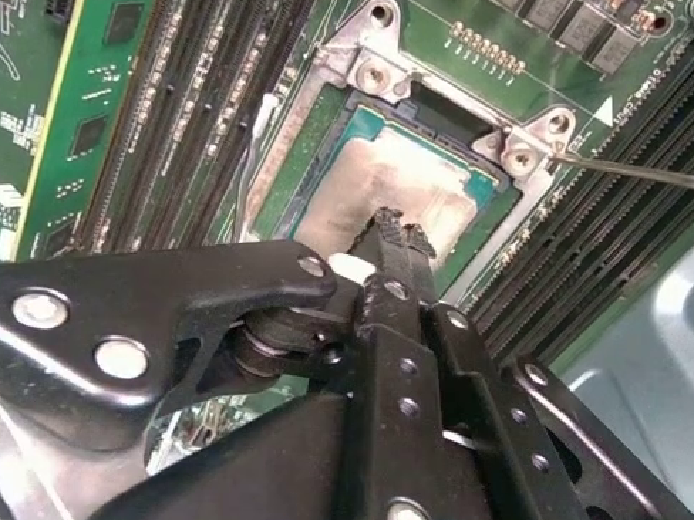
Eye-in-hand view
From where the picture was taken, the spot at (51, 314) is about 0.07 m away.
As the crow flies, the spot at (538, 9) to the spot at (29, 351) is 0.13 m.
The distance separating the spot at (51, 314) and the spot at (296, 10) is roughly 0.10 m.
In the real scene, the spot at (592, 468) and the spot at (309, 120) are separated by 0.11 m, point to point.
